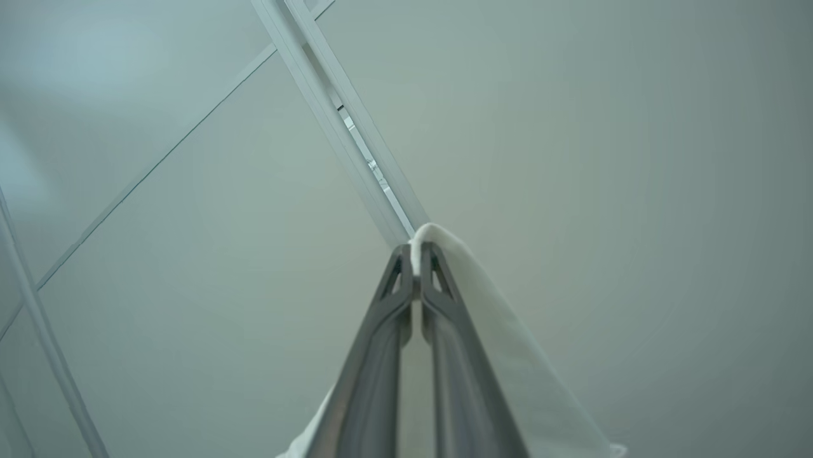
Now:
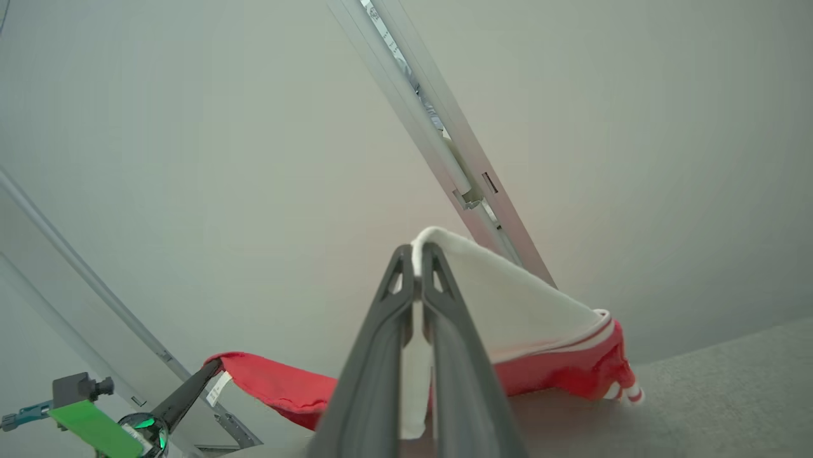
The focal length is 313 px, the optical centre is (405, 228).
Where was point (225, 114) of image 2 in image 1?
[284, 333]
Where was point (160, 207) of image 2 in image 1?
[191, 399]
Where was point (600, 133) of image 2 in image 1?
[642, 416]
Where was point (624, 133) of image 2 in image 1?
[664, 419]
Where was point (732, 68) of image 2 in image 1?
[752, 375]
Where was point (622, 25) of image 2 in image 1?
[652, 330]
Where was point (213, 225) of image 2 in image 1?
[241, 430]
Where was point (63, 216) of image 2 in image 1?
[84, 380]
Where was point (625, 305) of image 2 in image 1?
out of view
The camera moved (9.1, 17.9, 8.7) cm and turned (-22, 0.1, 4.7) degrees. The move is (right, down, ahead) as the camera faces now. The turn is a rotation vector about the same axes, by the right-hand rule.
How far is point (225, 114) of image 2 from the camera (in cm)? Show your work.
Match in image 1: (284, 333)
Lens distortion: small
Without the rotation = (284, 333) rotated by (22, -0.1, -4.7) degrees = (294, 218)
Parallax in y = 218 − 114 = 104 px
Pixels from centre = 218 − 228 = -10 px
Depth = (focal length × move down − pixels from centre × move ahead) / parallax = (313 × 17.9 − (-10) × 8.7) / 104 = (5602.7 − (-87)) / 104 = 5689.7 / 104 = 54.7 cm
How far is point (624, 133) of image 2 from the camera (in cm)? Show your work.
Match in image 1: (664, 419)
Lens distortion: too large to triangulate
Depth ≈ 39.0 cm
